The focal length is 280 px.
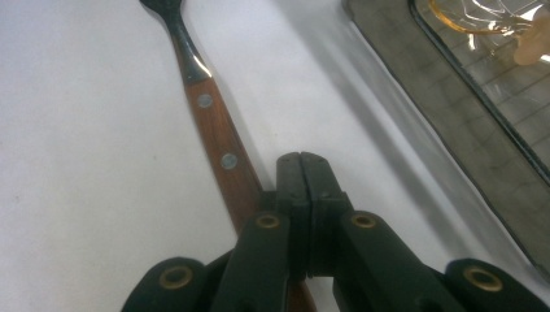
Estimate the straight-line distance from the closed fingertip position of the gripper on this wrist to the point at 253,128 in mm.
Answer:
26

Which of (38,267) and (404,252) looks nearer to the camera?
(404,252)

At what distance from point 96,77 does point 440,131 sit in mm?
149

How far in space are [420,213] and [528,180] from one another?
35mm

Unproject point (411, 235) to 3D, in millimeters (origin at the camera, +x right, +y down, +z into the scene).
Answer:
(53, 31, 108)

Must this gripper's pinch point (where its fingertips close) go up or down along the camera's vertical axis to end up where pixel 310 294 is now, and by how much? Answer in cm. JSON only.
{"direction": "down", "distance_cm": 3.7}

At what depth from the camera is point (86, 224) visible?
11.0 centimetres

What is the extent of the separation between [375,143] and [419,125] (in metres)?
0.021

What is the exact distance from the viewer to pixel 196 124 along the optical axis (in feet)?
0.390

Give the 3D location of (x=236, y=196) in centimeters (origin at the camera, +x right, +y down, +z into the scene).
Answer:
(-1.3, 1.4, 9.5)

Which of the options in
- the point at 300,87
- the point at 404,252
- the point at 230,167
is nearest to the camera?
the point at 404,252

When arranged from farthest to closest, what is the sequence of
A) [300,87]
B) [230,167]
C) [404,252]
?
[300,87] → [230,167] → [404,252]

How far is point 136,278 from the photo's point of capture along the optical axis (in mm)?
105

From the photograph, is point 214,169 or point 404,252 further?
point 214,169

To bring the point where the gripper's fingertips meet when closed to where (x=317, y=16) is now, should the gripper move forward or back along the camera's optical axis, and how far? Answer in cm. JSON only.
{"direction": "forward", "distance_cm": 2.0}

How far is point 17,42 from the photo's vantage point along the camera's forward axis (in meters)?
0.130

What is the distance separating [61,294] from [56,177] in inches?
1.78

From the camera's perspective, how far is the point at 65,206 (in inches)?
4.41

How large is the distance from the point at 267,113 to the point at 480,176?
85 mm

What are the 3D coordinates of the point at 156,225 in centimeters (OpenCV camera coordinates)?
(-4.6, 2.7, 11.0)

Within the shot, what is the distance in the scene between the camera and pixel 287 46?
0.421 ft

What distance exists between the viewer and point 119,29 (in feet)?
0.432

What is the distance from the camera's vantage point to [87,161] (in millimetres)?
116

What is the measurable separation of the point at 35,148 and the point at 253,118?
9.3cm

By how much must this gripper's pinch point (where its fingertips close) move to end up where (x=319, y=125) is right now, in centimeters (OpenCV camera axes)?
(1.0, -1.9, 0.7)

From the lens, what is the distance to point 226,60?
127 mm

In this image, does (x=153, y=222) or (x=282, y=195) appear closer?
(x=282, y=195)
